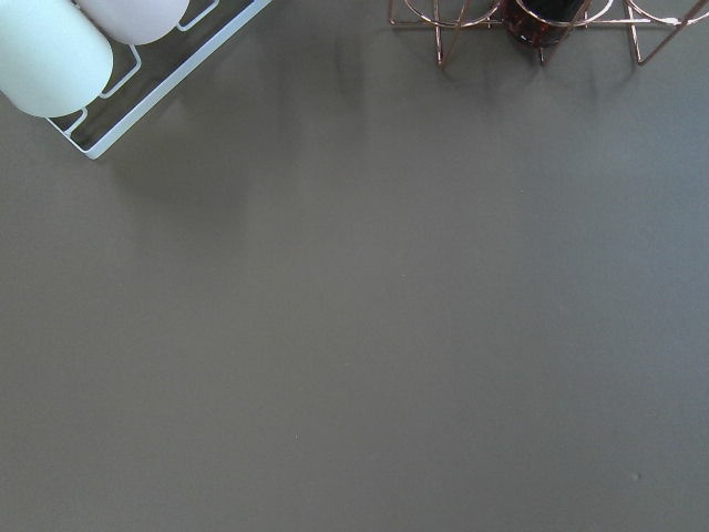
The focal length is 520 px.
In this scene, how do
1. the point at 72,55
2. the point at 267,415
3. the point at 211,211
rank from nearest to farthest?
the point at 72,55 < the point at 267,415 < the point at 211,211

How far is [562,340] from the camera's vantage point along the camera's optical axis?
40.7 centimetres

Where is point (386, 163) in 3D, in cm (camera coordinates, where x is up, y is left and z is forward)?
(8.8, -2.6, 42.8)

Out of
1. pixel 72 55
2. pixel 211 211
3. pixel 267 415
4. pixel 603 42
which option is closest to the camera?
pixel 72 55

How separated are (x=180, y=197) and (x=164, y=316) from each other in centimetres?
9.6

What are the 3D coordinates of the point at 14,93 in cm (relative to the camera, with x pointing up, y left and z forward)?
(11.0, 21.3, 32.1)

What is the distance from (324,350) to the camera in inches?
15.72

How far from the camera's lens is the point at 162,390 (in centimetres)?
39.0

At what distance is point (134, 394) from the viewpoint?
38.9 centimetres

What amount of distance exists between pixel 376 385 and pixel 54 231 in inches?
11.09

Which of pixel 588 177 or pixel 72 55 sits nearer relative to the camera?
pixel 72 55

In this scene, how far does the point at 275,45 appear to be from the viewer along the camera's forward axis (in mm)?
444

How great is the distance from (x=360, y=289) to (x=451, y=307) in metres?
0.07

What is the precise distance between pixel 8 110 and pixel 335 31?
282 mm

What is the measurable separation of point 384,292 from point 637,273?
20.7cm

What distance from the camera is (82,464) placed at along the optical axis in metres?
0.38

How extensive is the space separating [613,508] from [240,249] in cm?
34.6

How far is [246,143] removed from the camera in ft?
1.40

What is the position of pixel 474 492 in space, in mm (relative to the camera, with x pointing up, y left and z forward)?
(-167, -89, 384)

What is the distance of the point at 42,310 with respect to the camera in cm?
39.7

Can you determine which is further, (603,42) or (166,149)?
(603,42)

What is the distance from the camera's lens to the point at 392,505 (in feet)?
1.25

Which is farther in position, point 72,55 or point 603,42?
point 603,42
